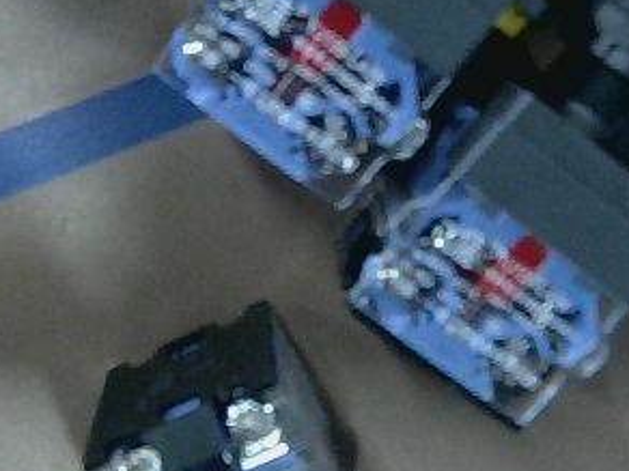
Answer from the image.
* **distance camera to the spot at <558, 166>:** 136 mm.
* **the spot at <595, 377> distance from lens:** 177 mm.
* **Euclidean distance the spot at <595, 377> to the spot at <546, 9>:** 65 mm.
